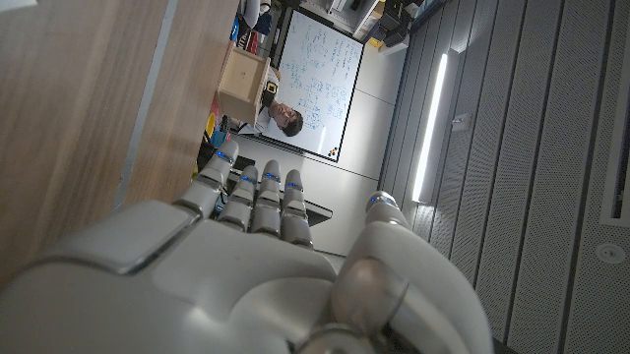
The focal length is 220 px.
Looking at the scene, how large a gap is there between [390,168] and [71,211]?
8.056 feet

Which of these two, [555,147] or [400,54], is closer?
[555,147]

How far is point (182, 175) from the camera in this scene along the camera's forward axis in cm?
41.6

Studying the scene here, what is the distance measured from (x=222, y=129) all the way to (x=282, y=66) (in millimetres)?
1338

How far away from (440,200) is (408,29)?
5.383 ft

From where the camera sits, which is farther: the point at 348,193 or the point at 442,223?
the point at 348,193

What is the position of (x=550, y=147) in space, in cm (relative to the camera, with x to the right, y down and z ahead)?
(124.1, -16.4, 112.8)

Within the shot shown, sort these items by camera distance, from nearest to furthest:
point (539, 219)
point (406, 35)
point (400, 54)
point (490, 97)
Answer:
point (539, 219) → point (490, 97) → point (406, 35) → point (400, 54)

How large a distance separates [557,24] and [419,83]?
1.073 m

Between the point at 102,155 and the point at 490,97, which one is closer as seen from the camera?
the point at 102,155

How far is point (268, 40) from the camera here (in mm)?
2015

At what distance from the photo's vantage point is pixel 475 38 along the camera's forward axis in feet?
5.697

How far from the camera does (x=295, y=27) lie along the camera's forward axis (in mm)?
2036

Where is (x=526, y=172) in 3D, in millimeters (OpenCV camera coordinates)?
(1194, -50, 1210)

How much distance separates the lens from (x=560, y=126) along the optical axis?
1111mm

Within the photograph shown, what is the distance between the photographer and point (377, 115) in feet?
8.174

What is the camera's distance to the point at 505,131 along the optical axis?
136.4 centimetres

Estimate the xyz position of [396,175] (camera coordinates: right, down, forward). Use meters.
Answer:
(0.882, -0.065, 2.250)

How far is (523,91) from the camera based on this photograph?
4.324ft

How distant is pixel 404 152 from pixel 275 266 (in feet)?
7.820

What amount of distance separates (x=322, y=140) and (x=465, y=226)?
1.299m

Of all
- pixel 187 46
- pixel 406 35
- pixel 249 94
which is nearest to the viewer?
pixel 187 46

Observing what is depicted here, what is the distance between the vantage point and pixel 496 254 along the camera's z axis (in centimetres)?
125.0
